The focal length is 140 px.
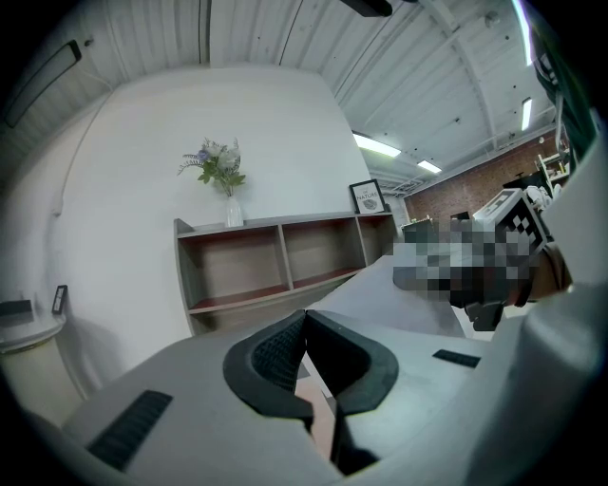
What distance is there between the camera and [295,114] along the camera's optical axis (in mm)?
742

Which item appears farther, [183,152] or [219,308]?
[183,152]

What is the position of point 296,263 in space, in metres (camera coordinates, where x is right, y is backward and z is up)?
(-0.031, -0.582, -0.090)

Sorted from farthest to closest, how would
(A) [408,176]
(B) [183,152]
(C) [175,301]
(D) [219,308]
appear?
1. (A) [408,176]
2. (B) [183,152]
3. (C) [175,301]
4. (D) [219,308]

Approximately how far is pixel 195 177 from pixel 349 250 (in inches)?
29.44

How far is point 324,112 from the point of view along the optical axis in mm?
842

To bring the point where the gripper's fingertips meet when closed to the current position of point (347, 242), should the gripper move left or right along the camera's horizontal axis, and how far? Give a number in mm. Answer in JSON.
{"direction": "right", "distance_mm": 185}

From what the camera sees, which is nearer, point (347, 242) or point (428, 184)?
point (347, 242)

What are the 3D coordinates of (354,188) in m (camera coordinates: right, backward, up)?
(0.280, -0.749, 0.297)

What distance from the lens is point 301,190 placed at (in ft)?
2.16

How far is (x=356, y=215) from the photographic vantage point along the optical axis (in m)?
0.57

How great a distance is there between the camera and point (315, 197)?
678 millimetres

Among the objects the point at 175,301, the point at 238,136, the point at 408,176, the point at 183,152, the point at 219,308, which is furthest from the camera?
the point at 408,176

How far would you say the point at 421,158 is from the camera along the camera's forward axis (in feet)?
9.87

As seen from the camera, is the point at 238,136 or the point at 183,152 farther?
the point at 238,136

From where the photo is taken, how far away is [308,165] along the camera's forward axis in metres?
0.69

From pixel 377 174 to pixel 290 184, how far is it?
3.84 metres

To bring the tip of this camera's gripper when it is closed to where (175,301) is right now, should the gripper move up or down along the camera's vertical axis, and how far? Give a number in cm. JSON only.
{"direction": "down", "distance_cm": 16.9}

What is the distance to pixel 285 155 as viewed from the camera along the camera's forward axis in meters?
0.66

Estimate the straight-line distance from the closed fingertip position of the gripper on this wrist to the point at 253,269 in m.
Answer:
0.47

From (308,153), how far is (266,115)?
1.174 ft

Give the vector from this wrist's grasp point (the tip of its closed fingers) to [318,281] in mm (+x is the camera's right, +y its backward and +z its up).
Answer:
(41, -370, -84)

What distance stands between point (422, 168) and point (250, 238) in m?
5.16

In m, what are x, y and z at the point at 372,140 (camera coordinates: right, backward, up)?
(0.971, -1.676, 1.447)

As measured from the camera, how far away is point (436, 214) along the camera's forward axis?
3928mm

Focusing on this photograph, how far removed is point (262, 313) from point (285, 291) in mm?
175

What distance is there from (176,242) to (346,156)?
0.96 meters
